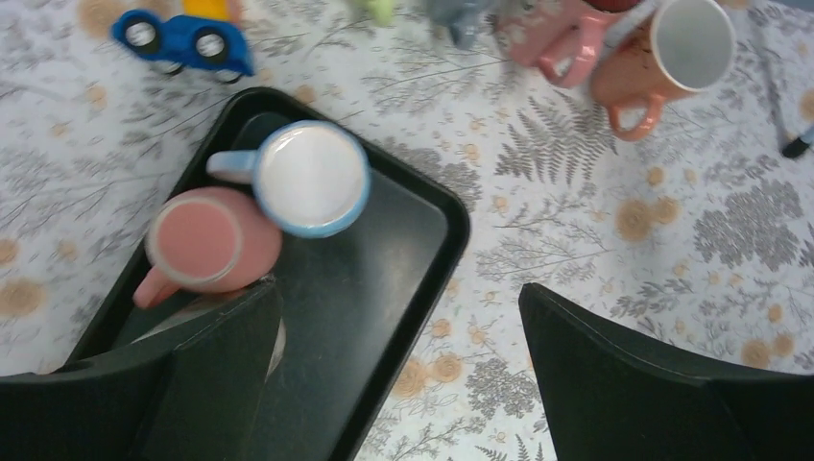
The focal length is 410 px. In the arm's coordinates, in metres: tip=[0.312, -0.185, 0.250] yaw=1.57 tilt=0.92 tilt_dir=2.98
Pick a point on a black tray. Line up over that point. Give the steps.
Black tray: at (363, 279)
Going straight down, the gripper lands at: (352, 263)
Gap right in the picture ≈ 0.009 m
Gap up in the picture ≈ -0.014 m
Picture right, in the arm's axes = (cos(yaw), sin(yaw)) = (cos(1.57), sin(1.57)) = (0.001, 1.000)
Picture up, in the arm's axes = (-sin(yaw), cos(yaw)) = (-1.000, 0.001)
Move = gap right × picture right + gap up × picture up = 0.009 × (0.001, 1.000) + (-0.014) × (-1.000, 0.001) = (0.014, 0.009) m
Target = tip + move = (0.312, -0.185) + (0.014, 0.009) = (0.326, -0.176) m
Length of the move = √(0.014² + 0.009²) = 0.017 m
Lined up to begin with (within 0.02 m)? 0.017 < 0.02, so yes
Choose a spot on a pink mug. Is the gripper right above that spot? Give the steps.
Pink mug: at (213, 240)
Going straight down, the gripper lands at: (352, 263)
Gap right in the picture ≈ -0.097 m
Gap up in the picture ≈ 0.019 m
Picture right, in the arm's axes = (cos(yaw), sin(yaw)) = (cos(1.57), sin(1.57)) = (0.001, 1.000)
Picture up, in the arm's axes = (-sin(yaw), cos(yaw)) = (-1.000, 0.001)
Move = gap right × picture right + gap up × picture up = -0.097 × (0.001, 1.000) + 0.019 × (-1.000, 0.001) = (-0.019, -0.097) m
Target = tip + move = (0.312, -0.185) + (-0.019, -0.097) = (0.293, -0.282) m
Length of the move = √((-0.019)² + (-0.097)²) = 0.099 m
Lined up (within 0.02 m)? 0.099 ≥ 0.02, so no
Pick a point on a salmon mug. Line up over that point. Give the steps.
Salmon mug: at (662, 79)
Going straight down, the gripper lands at: (352, 263)
Gap right in the picture ≈ 0.243 m
Gap up in the picture ≈ 0.153 m
Picture right, in the arm's axes = (cos(yaw), sin(yaw)) = (cos(1.57), sin(1.57)) = (0.001, 1.000)
Picture up, in the arm's axes = (-sin(yaw), cos(yaw)) = (-1.000, 0.001)
Move = gap right × picture right + gap up × picture up = 0.243 × (0.001, 1.000) + 0.153 × (-1.000, 0.001) = (-0.153, 0.243) m
Target = tip + move = (0.312, -0.185) + (-0.153, 0.243) = (0.159, 0.058) m
Length of the move = √((-0.153)² + 0.243²) = 0.287 m
Lined up to begin with (within 0.02 m)? 0.287 ≥ 0.02, so no
